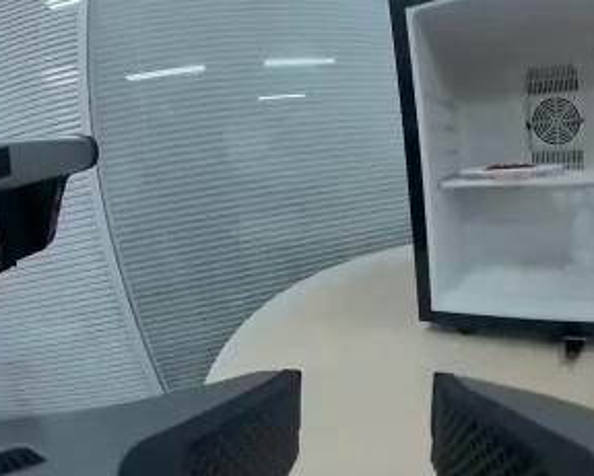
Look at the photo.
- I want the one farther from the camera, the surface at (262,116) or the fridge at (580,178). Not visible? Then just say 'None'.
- the surface at (262,116)
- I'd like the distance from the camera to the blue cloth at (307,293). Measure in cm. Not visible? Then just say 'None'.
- None
